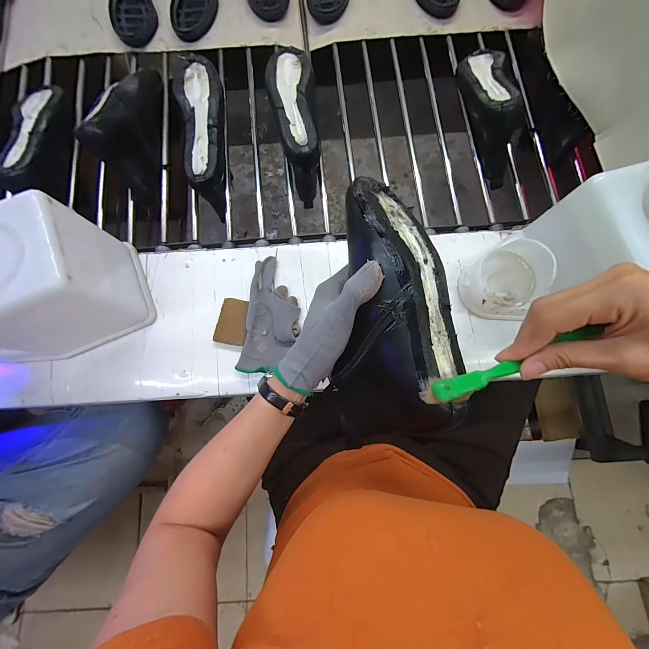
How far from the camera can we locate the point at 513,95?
0.45 meters

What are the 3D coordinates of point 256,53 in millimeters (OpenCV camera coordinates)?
(-142, -562, 615)

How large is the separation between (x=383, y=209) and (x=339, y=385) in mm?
173

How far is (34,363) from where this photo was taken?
444mm

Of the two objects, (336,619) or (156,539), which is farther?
(156,539)

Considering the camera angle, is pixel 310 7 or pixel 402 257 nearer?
pixel 402 257

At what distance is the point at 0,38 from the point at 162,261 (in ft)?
2.31

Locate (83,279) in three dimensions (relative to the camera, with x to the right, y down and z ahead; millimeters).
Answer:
(-275, -51, 338)

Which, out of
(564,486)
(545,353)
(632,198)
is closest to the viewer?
(545,353)

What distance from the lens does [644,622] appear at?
1022 mm

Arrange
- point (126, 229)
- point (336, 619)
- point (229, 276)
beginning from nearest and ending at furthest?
point (336, 619), point (229, 276), point (126, 229)

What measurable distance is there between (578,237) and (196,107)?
59.9cm

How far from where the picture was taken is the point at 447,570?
0.612ft

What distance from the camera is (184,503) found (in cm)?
26.9

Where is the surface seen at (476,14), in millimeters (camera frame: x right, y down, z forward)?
(310, -630, 603)

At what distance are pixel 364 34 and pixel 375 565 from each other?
0.86 meters

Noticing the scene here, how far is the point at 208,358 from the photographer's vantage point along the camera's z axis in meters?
0.44

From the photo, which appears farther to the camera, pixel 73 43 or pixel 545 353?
pixel 73 43

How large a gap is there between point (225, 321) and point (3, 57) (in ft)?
2.61

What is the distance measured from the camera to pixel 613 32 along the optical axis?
0.39 metres

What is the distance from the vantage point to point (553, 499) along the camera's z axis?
3.533 feet

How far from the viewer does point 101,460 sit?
488 mm

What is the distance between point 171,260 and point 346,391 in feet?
1.21
